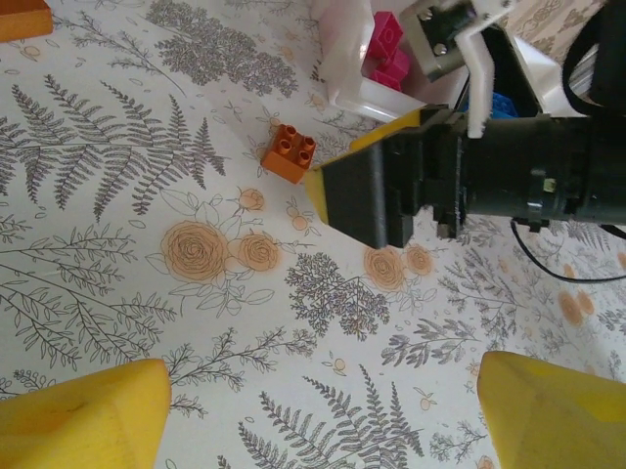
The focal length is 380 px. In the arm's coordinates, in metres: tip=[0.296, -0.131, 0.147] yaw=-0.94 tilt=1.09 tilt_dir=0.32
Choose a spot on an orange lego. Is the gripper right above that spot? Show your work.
Orange lego: at (288, 158)
Where the gripper would land: (193, 423)
Error right in the picture: about 0.034 m
Error up in the picture: about 0.172 m
Picture right, in the arm's axes = (cos(yaw), sin(yaw)) = (cos(-0.94), sin(-0.94)) = (0.590, -0.808)
Picture up, in the arm's axes = (-sin(yaw), cos(yaw)) = (0.808, 0.590)
Move = error right * picture right + error up * picture up = 0.034 * (0.590, -0.808) + 0.172 * (0.808, 0.590) = (0.159, 0.074) m
Goal = tip + move = (0.296, -0.131) + (0.159, 0.074) = (0.455, -0.057) m
Distance to move = sqrt(0.159^2 + 0.074^2) = 0.175 m
Lined up (within 0.02 m)? 0.175 >= 0.02, so no
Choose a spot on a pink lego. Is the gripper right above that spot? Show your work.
Pink lego: at (387, 31)
Where the gripper would land: (193, 423)
Error right in the picture: about 0.124 m
Error up in the picture: about 0.358 m
Picture right, in the arm's axes = (cos(yaw), sin(yaw)) = (cos(-0.94), sin(-0.94)) = (0.590, -0.808)
Picture up, in the arm's axes = (-sin(yaw), cos(yaw)) = (0.808, 0.590)
Move = error right * picture right + error up * picture up = 0.124 * (0.590, -0.808) + 0.358 * (0.808, 0.590) = (0.362, 0.111) m
Goal = tip + move = (0.296, -0.131) + (0.362, 0.111) = (0.658, -0.020) m
Distance to move = sqrt(0.362^2 + 0.111^2) = 0.379 m
Lined up (within 0.02 m)? 0.379 >= 0.02, so no
